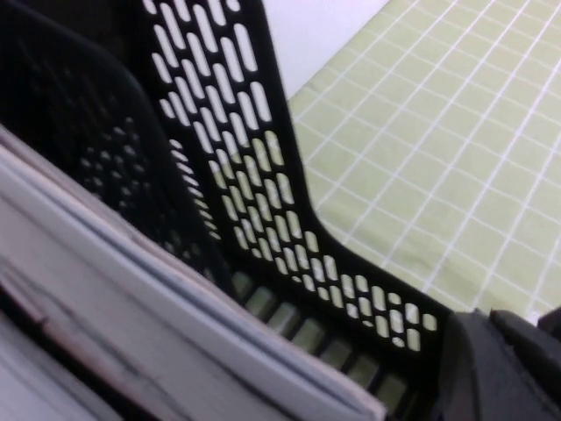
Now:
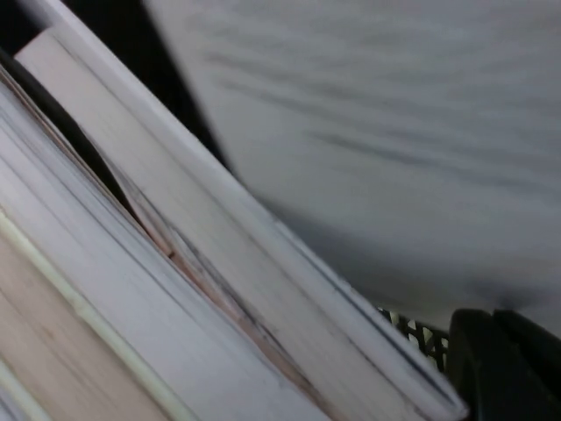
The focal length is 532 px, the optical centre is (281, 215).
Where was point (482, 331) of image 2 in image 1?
on the gripper
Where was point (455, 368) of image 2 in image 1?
on the gripper
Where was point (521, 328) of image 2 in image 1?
on the gripper
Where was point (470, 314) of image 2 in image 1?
on the gripper
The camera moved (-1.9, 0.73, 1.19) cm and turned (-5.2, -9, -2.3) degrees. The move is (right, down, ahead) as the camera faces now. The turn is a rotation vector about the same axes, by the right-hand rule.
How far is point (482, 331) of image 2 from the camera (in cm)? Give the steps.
Match in image 1: it moves with the camera, so can't triangulate
Depth by eye ≈ 10.0 cm
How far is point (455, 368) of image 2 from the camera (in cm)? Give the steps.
Match in image 1: it moves with the camera, so can't triangulate
Depth by eye ≈ 10.6 cm
